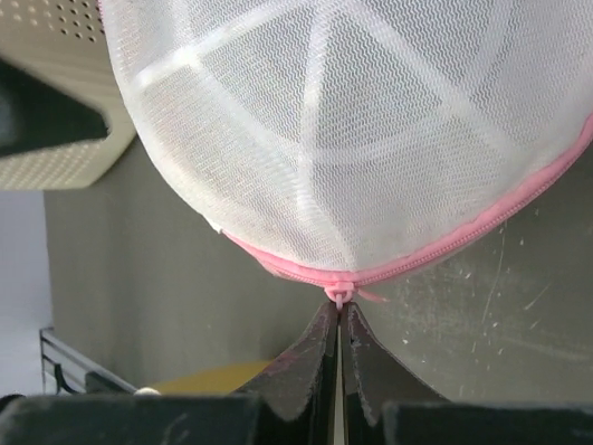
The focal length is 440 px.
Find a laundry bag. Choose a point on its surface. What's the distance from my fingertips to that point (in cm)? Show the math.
Where the fingertips would meet: at (340, 310), depth: about 14.9 cm
Laundry bag: at (353, 124), depth: about 11.6 cm
Ahead = object depth - fingertip depth = 11.6 - 14.9 = -3.3 cm
Right of the fingertips: about 0.4 cm
Down from the fingertips: about -5.3 cm
Distance = sqrt(ahead^2 + right^2 + down^2) = sqrt((-3.3)^2 + 0.4^2 + (-5.3)^2) = 6.3 cm
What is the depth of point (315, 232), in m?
0.129
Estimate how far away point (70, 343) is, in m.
0.635
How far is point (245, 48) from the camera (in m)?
0.114
